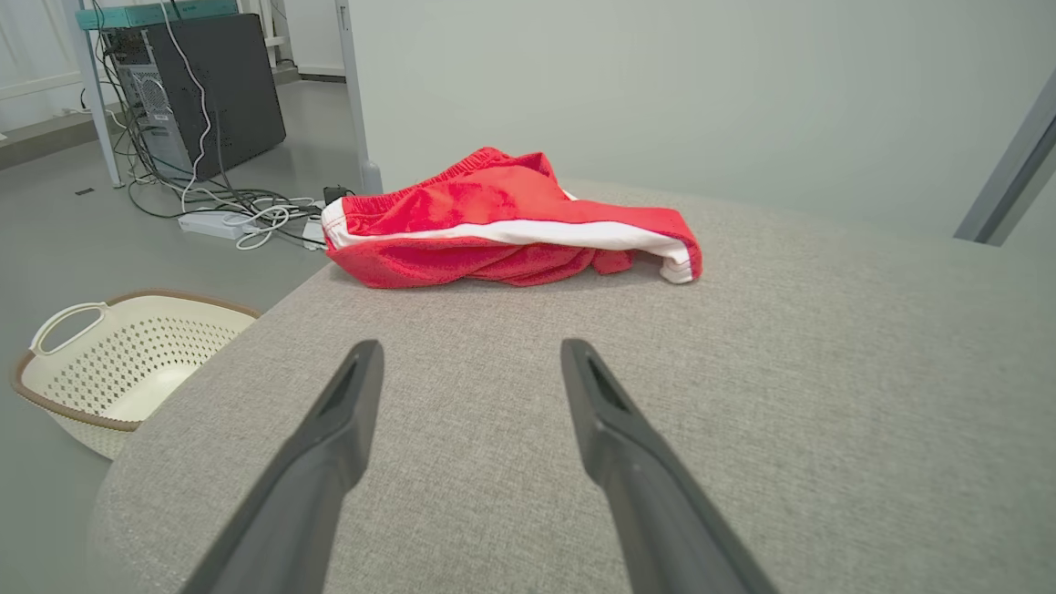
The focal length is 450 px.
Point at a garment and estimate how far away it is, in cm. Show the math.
Pixel: (488, 222)
Edge pixels: (322, 219), (679, 214)
Apparent span = √((679 - 322)² + (219 - 214)²) = 357 px
True span ≈ 24.9 cm
Distance = focal length · true span / apparent span = 450 · 24.9 / 357 = 31.4 cm
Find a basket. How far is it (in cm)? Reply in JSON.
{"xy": [100, 380], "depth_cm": 62.6}
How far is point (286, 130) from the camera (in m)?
1.838
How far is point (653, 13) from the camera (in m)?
0.591
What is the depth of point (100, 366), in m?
0.626
